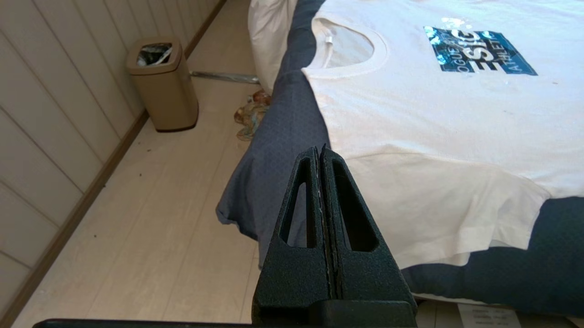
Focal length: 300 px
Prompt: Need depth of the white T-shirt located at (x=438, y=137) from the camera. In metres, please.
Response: I'd estimate 0.363 metres.

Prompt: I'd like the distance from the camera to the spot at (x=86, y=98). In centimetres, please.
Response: Its depth is about 111.2 centimetres.

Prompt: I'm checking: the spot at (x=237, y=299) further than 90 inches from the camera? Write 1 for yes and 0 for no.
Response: 0

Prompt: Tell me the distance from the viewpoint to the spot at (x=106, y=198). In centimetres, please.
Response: Estimated at 121.6 centimetres.

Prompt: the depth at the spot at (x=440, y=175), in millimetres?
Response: I'd estimate 356 millimetres.

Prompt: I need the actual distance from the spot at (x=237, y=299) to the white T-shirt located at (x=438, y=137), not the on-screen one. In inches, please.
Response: About 33.6 inches, straight-line.

